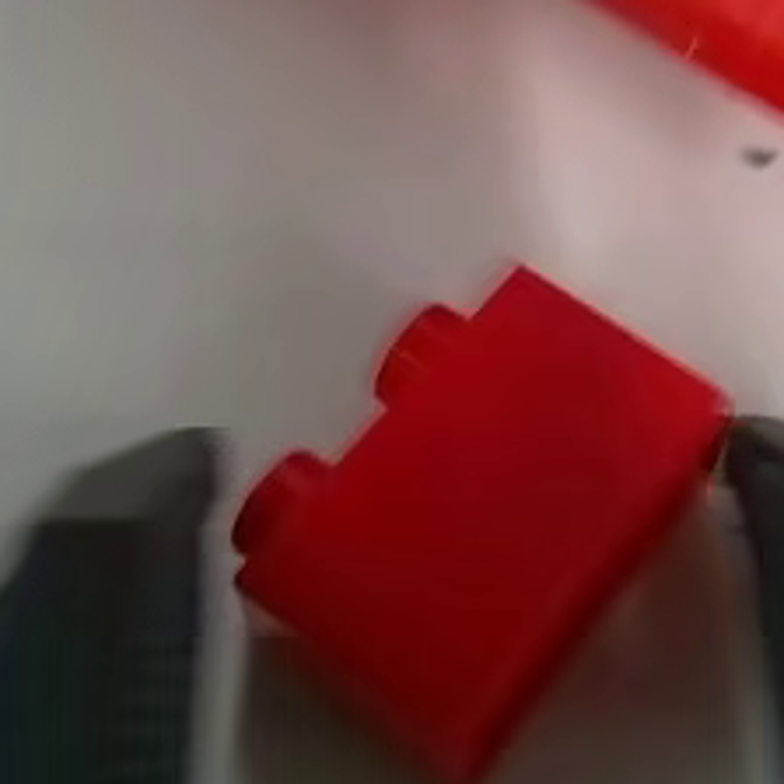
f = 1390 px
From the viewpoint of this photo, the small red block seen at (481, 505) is 0.100 m away.
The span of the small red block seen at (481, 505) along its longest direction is 0.035 m.
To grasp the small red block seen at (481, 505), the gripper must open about 0.022 m.
